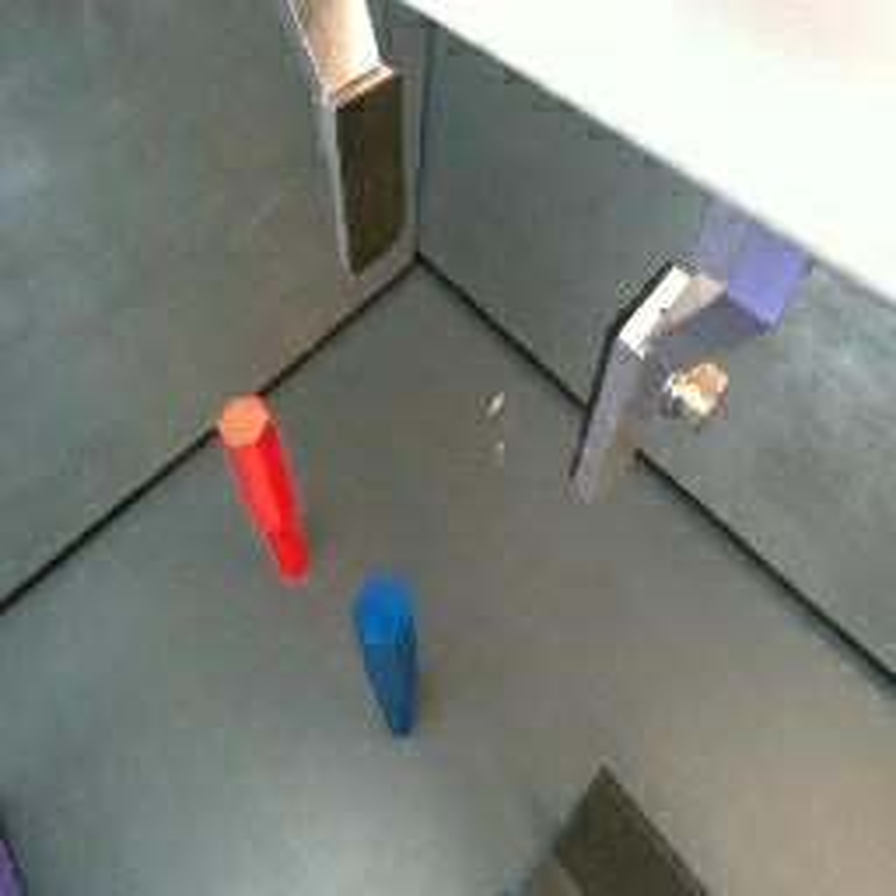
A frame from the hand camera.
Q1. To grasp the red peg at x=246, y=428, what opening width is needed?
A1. Around 20 mm.

